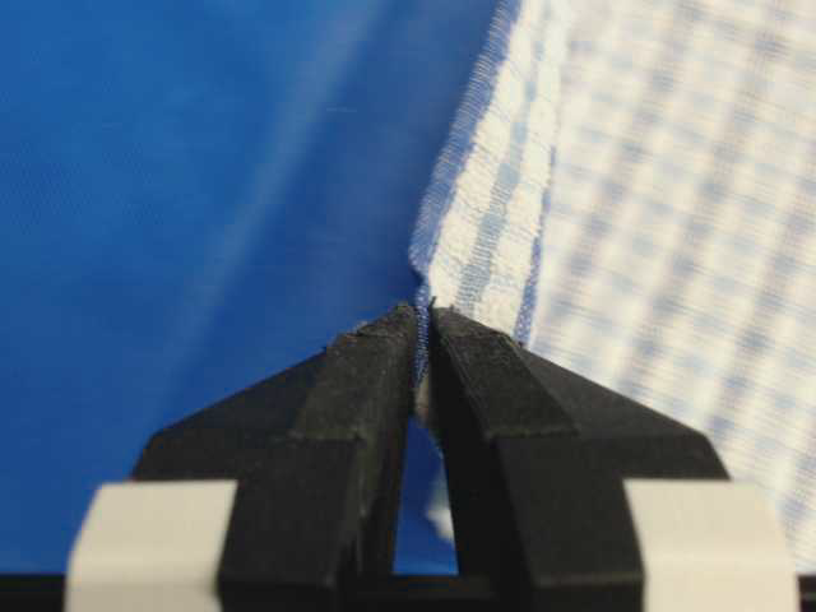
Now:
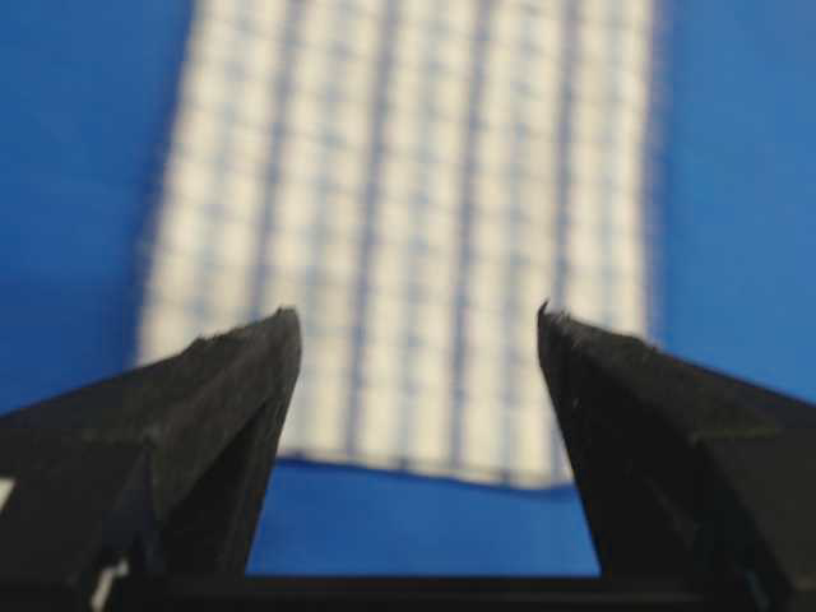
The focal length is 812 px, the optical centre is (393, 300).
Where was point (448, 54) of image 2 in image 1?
out of view
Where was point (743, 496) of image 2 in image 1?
on the gripper
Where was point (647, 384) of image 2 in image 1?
on the gripper
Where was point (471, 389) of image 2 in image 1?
out of view
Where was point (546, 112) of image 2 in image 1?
out of view
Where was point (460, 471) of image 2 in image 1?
out of view
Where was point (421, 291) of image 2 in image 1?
out of view
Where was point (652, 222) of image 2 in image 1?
out of view
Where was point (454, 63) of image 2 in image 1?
out of view
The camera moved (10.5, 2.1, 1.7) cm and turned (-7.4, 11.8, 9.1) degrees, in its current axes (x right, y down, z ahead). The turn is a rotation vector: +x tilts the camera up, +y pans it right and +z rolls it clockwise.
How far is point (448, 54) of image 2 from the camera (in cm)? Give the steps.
In image 1: out of view, so can't triangulate
Depth ≈ 24.4 cm
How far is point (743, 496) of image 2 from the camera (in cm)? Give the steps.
In image 1: it moves with the camera, so can't triangulate
Depth ≈ 7.7 cm
